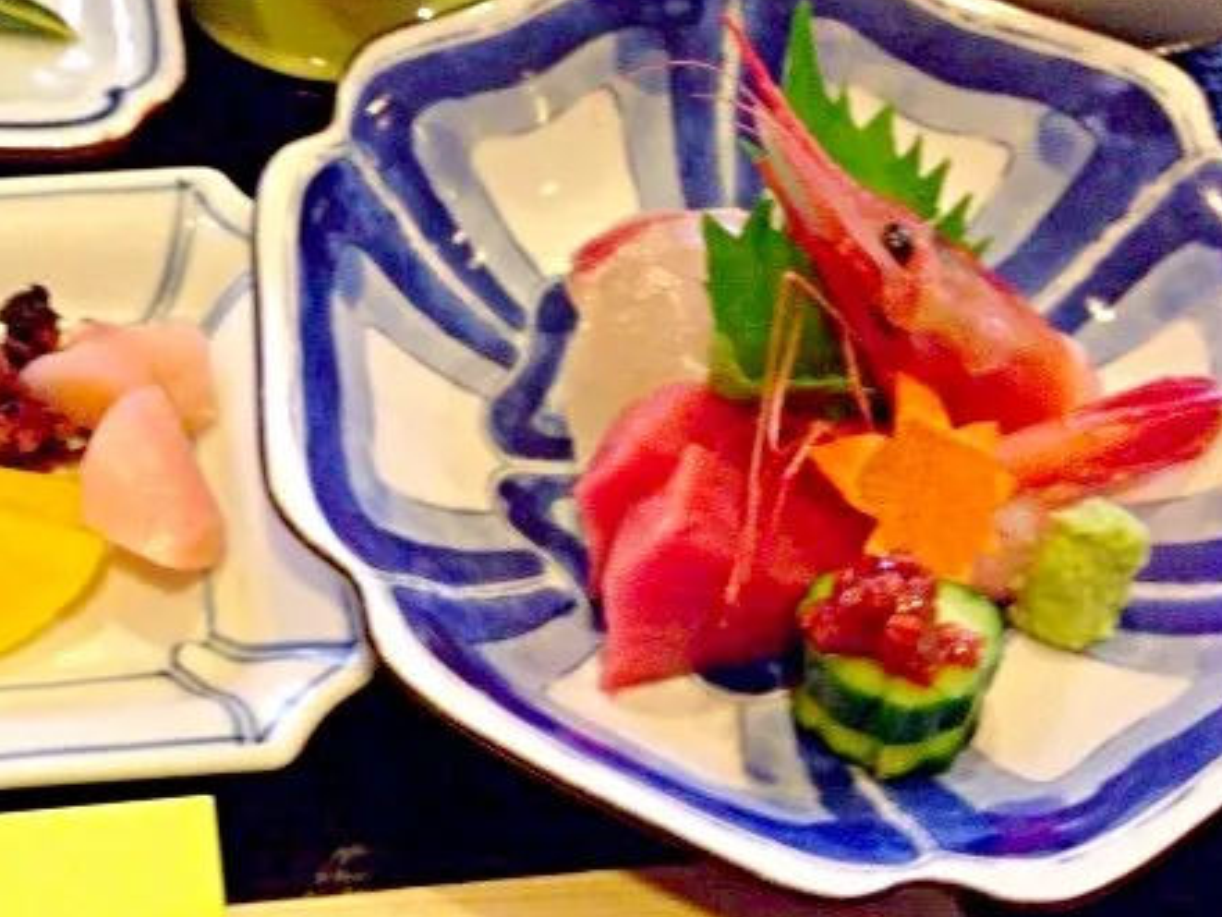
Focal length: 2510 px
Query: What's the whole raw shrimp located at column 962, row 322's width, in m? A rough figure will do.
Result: I'd estimate 0.02 meters.
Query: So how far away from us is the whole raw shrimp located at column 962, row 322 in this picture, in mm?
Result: Approximately 391 millimeters.
